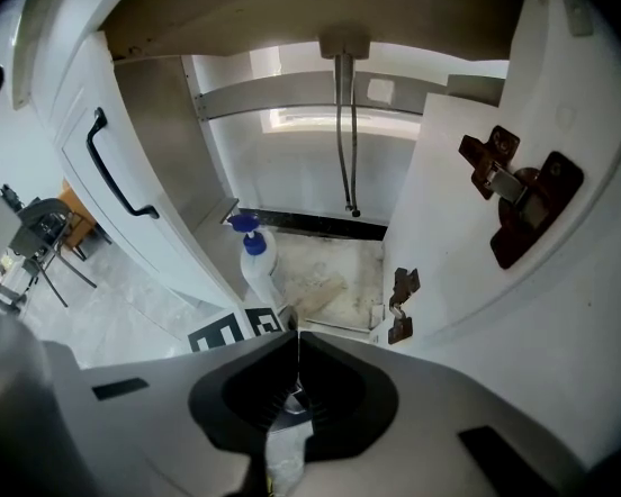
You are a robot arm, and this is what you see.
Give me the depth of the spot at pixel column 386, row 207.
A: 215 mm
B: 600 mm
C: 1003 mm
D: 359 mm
B
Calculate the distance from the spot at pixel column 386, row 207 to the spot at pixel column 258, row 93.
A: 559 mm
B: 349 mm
A
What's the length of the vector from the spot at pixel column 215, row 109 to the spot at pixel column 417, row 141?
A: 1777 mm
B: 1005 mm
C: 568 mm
C
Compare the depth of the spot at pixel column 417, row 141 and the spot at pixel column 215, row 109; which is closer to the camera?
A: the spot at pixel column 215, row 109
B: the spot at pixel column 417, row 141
B
